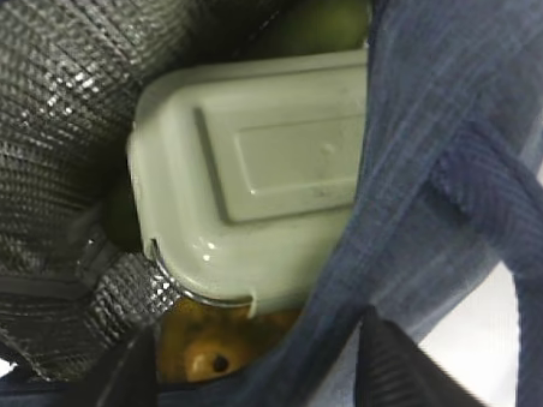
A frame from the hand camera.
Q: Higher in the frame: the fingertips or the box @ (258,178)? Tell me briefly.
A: The box @ (258,178) is higher in the frame.
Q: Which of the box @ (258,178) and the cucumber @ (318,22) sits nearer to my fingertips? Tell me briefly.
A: Checking the box @ (258,178) against the cucumber @ (318,22), the one nearer my gripper is the box.
